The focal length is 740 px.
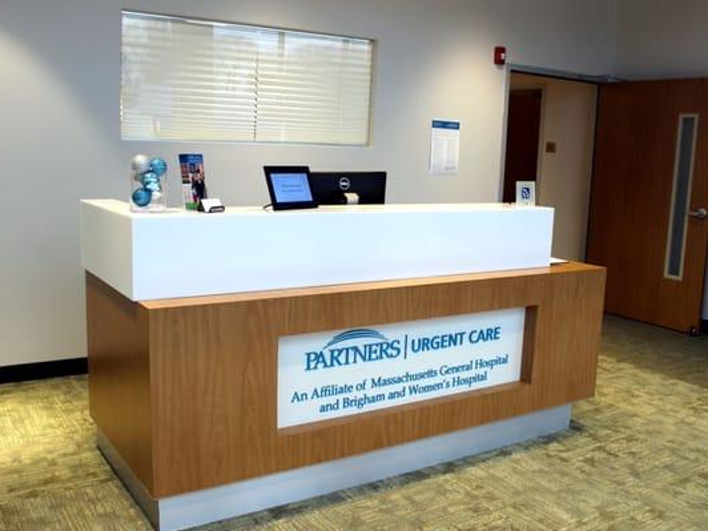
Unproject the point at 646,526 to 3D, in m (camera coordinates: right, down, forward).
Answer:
(1.10, 0.98, 2.77)

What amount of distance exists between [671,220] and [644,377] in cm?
179

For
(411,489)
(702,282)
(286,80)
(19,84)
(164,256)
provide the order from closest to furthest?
(164,256) < (411,489) < (19,84) < (286,80) < (702,282)

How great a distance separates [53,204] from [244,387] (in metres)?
2.10

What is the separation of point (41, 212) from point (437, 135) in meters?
2.76

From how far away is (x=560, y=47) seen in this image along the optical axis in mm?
5949

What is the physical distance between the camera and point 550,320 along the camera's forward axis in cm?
342

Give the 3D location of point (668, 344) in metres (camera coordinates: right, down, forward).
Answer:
(2.32, 0.58, 5.44)

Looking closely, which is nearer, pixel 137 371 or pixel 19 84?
pixel 137 371

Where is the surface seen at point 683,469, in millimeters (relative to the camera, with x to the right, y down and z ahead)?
(1466, 906, 3287)

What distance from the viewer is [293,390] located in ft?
9.19

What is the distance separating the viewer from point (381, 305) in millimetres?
2882

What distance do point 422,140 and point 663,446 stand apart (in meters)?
2.69

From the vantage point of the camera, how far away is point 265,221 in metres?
2.66

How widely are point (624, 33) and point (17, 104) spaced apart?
15.9 feet

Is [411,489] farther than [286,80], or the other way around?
[286,80]

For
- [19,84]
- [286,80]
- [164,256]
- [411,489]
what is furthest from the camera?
[286,80]

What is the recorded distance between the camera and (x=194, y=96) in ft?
14.6

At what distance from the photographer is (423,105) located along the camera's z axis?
528 centimetres

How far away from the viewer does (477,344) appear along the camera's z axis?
10.8 feet

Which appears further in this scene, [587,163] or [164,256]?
[587,163]

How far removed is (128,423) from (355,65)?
10.3 feet

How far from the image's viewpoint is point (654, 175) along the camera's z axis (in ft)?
19.6
